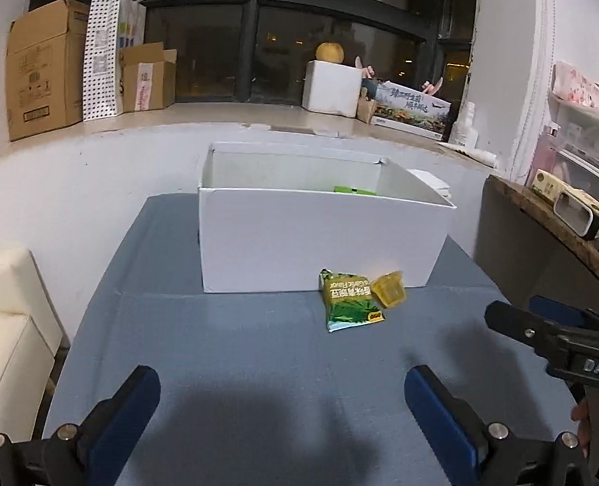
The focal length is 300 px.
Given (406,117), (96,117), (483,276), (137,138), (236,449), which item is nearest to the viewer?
(236,449)

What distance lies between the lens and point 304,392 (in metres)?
0.222

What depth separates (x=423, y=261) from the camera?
0.348m

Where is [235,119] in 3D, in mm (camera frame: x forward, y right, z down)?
(588, -131, -268)

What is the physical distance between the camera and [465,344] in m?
0.292

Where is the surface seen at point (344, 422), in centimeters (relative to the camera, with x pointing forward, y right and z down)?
(20.1, 3.7, 14.0)

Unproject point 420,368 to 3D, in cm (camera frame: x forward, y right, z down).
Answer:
(9.9, 4.7, 4.6)

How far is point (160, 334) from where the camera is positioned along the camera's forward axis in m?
0.247

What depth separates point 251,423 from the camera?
190 mm

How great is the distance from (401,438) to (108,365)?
259 mm

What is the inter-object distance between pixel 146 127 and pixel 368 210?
46.2 centimetres

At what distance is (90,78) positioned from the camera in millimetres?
580

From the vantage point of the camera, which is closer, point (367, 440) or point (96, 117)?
point (367, 440)

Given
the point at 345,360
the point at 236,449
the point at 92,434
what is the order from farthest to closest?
the point at 345,360
the point at 236,449
the point at 92,434

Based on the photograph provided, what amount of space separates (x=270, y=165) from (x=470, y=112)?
2.560 feet

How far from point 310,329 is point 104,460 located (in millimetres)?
244

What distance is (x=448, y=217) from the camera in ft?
1.045

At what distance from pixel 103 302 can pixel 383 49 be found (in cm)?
125.6

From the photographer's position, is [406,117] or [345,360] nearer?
[345,360]

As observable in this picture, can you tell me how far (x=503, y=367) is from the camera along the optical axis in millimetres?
265

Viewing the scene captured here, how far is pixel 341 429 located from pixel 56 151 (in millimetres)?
694

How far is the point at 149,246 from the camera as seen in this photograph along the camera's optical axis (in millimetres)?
369
